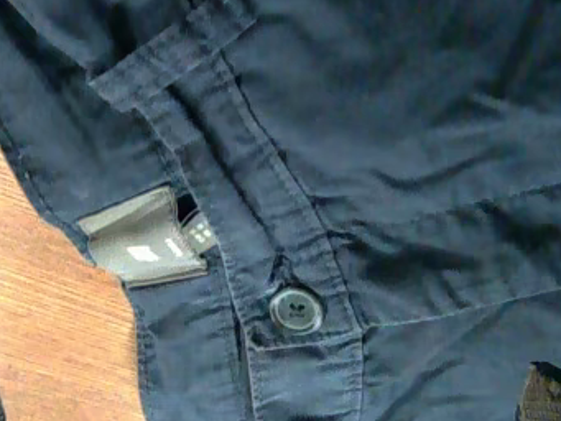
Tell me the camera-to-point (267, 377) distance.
8.1 in
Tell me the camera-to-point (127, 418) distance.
8.7 in
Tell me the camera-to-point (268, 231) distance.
7.0 in
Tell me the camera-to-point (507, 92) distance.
6.3 in
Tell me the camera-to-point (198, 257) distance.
7.0 in
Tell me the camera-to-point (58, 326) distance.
7.6 in
